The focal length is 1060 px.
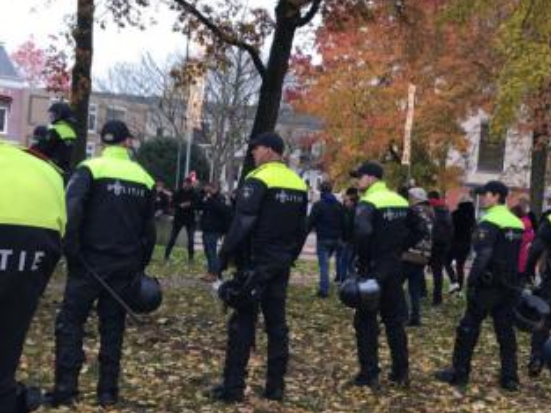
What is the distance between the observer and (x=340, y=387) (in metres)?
10.1

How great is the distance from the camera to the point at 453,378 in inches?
419

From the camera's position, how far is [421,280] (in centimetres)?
1534

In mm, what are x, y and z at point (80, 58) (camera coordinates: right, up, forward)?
(-3388, 2578, 18788)

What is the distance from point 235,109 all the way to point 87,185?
4327cm

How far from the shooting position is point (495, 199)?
36.2 feet

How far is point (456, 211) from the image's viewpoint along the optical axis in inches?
710

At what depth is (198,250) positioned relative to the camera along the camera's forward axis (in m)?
28.4

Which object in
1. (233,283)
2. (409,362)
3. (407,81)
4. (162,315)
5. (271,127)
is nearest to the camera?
(233,283)

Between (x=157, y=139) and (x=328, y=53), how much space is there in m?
23.3

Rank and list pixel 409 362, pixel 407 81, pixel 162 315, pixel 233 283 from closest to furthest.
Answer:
pixel 233 283, pixel 409 362, pixel 162 315, pixel 407 81

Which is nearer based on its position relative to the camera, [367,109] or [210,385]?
[210,385]

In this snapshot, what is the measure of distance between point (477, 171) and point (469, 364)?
50600mm

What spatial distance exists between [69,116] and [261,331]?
12.8 ft

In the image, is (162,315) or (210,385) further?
(162,315)

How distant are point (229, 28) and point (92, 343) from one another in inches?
327

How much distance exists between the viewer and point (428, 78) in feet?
108

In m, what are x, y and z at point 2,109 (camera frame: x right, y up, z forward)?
(-16.86, 6.00, 67.18)

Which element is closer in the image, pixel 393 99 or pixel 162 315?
pixel 162 315

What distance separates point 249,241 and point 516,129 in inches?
1111

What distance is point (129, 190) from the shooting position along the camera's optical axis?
8369mm

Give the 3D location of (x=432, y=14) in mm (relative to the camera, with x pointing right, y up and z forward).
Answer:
(3158, 3859, 21125)

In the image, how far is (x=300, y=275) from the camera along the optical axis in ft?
74.7
